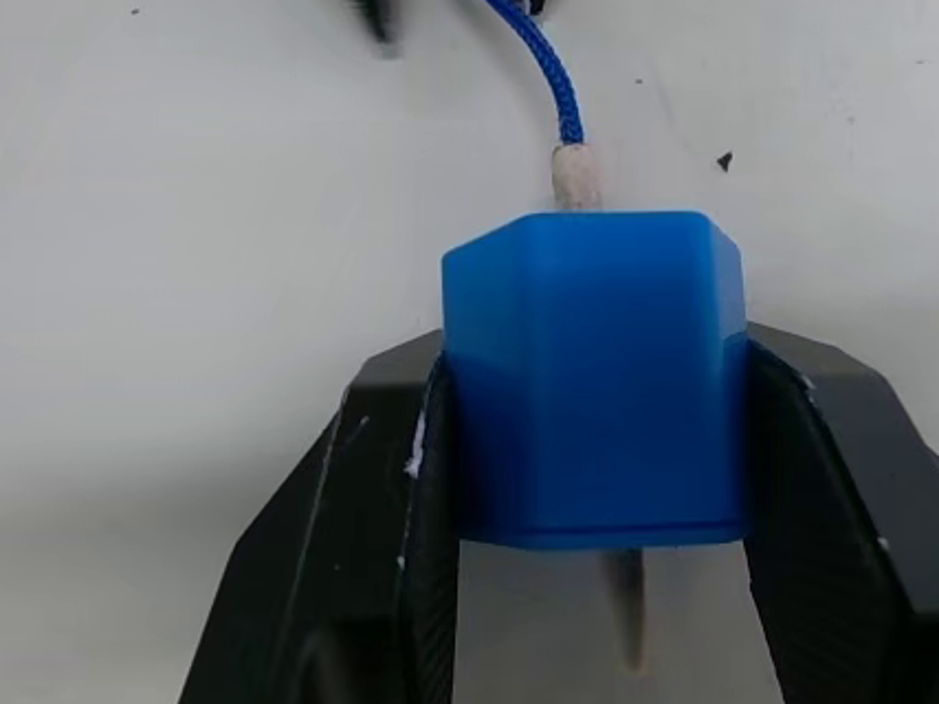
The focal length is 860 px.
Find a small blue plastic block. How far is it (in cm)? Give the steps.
Location: (592, 324)
Opposite edges: (591, 213), (598, 547)
Apparent span = √((598 - 591)² + (547 - 213)²) = 334 px
Physical span ≈ 3.0 cm
Depth = focal length · physical span / apparent span = 860 · 3.0 / 334 = 7.7 cm
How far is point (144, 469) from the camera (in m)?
0.099
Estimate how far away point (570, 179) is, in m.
0.107
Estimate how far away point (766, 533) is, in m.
0.080
